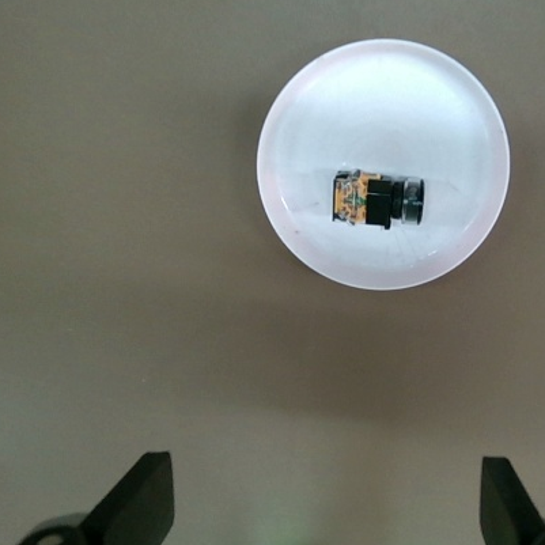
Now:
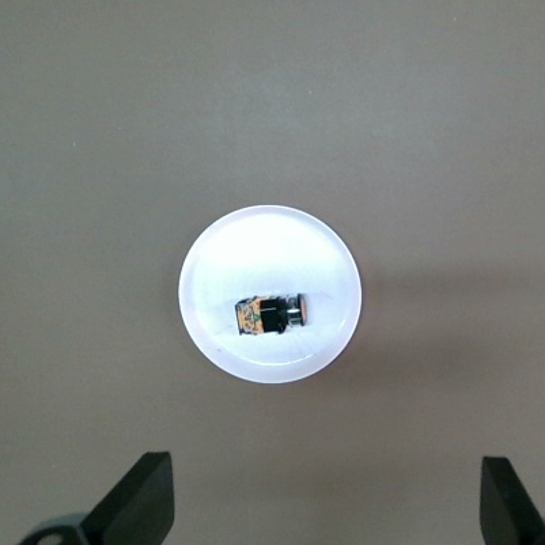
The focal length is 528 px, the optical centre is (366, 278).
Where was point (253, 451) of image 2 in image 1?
[315, 359]
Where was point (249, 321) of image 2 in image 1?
[348, 205]
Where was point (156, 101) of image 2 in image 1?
out of view
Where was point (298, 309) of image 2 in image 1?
[419, 201]
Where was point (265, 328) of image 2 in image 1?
[369, 218]
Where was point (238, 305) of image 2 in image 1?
[337, 179]
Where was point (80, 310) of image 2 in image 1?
[118, 144]
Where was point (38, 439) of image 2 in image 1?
[54, 297]
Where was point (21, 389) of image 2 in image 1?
[34, 233]
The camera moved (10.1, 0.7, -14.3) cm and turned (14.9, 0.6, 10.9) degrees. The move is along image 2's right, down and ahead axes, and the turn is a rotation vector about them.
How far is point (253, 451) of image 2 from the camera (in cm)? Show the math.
Same point in image 1: (315, 359)
Lens distortion: small
With the camera's turn undone = (315, 359) rotated by (-14.9, -0.6, -10.9) degrees = (336, 518)
Disparity in x = 336 - 253 = 83 px
Pixels from centre = 336 - 366 = -30 px
Depth = (focal length * move right - pixels from centre * move ahead) / disparity = (528 * 10.1 - (-30) * (-14.3)) / 83 = (5332.8 - 429) / 83 = 4903.8 / 83 = 59.1 cm
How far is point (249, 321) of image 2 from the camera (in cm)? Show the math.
Same point in image 1: (348, 205)
Lens distortion: small
With the camera's turn undone = (348, 205) rotated by (-14.9, -0.6, -10.9) degrees = (342, 348)
Disparity in x = 342 - 249 = 93 px
Pixels from centre = 342 - 366 = -24 px
Depth = (focal length * move right - pixels from centre * move ahead) / disparity = (528 * 10.1 - (-24) * (-14.3)) / 93 = (5332.8 - 343.2) / 93 = 4989.6 / 93 = 53.7 cm
